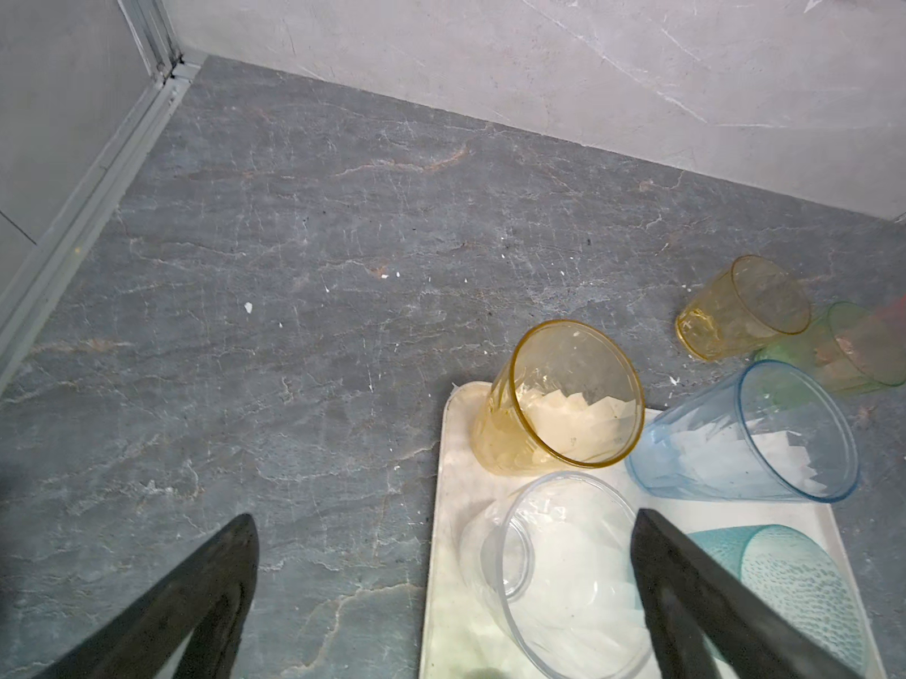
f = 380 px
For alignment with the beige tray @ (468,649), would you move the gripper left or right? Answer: right
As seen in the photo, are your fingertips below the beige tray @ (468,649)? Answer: no
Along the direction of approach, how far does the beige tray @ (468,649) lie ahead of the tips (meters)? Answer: 0.083
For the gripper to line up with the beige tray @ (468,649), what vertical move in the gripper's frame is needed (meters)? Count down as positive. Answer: 0.229
